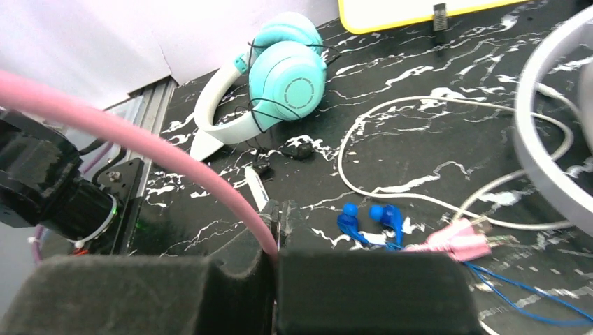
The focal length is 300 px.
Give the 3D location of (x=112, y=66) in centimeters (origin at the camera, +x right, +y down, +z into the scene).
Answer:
(-32.8, -18.5, 53.5)

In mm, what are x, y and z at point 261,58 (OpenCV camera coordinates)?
(-38, -120, 323)

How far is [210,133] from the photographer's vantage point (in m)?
0.355

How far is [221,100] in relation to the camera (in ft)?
1.478

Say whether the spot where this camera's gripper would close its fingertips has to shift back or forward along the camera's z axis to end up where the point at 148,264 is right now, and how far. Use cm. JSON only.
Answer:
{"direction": "back", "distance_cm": 11.6}

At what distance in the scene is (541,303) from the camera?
6.91 inches

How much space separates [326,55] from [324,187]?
22.8 cm

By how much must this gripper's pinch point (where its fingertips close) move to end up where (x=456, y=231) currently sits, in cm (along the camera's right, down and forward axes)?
(11.6, 2.4, 5.6)

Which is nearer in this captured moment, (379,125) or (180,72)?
(379,125)

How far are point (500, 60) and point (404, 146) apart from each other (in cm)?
14.3

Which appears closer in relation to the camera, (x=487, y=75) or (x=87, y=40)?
(x=487, y=75)

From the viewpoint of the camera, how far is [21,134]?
267mm

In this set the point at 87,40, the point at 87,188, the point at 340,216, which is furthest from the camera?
the point at 87,40

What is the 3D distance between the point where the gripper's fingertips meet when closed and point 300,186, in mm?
146

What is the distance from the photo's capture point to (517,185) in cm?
22.2

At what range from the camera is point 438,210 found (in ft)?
0.761

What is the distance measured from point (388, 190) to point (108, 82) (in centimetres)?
55.1

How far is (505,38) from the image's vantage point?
0.323 m

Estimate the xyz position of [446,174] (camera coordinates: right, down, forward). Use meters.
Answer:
(0.123, 0.003, 0.248)

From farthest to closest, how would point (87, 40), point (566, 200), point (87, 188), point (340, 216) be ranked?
1. point (87, 40)
2. point (87, 188)
3. point (340, 216)
4. point (566, 200)

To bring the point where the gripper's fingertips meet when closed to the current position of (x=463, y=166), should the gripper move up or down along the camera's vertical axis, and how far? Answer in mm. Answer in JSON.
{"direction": "up", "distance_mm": 21}

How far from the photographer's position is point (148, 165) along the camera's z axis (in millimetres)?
412

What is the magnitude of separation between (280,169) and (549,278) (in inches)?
9.01

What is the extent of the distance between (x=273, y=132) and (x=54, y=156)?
21.8cm

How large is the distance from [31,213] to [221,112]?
0.240m

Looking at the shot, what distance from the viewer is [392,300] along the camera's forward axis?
0.031 m

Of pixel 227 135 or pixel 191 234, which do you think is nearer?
pixel 191 234
